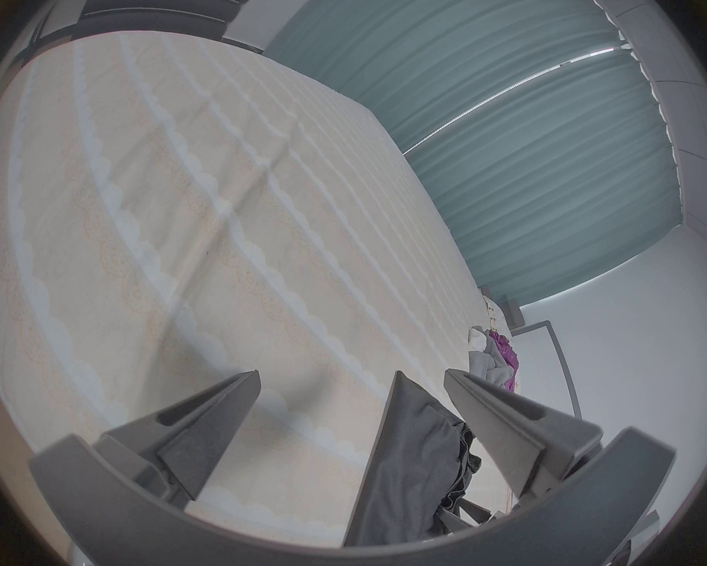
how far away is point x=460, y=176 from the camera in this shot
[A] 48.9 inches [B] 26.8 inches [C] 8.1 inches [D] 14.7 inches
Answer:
A
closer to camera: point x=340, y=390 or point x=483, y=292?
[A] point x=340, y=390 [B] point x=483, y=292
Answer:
A
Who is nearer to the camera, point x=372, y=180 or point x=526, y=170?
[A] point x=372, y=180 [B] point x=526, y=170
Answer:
A
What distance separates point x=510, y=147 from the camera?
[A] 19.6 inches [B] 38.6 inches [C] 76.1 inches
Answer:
B
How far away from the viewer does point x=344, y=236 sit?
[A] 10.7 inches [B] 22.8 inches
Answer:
A
